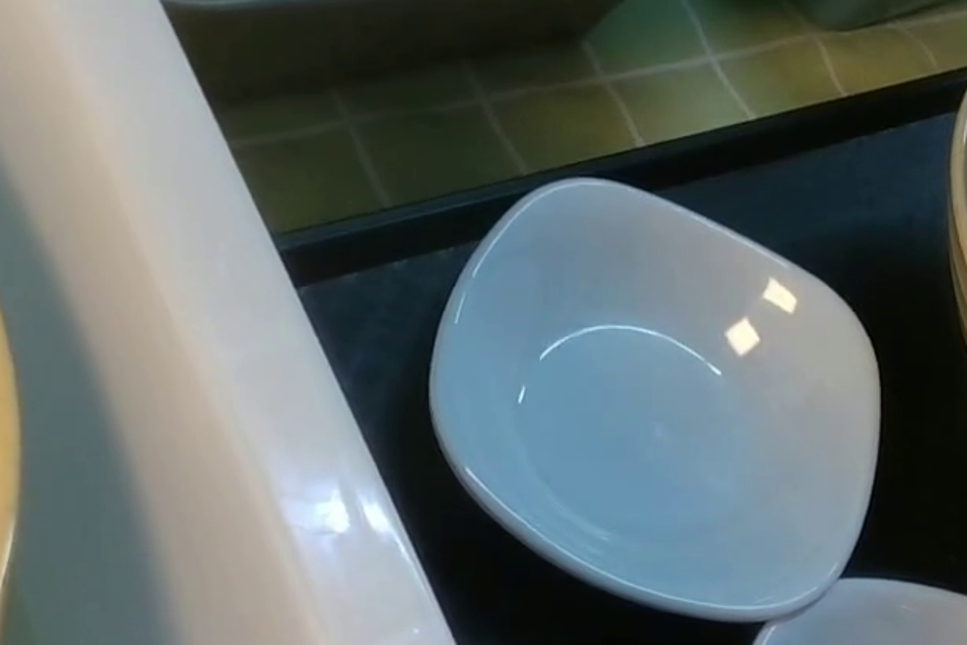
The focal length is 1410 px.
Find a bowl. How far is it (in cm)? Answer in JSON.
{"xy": [656, 393], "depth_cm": 42.2}
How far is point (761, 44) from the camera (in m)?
0.535
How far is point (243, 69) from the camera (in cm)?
40.5
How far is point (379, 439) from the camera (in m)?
0.383
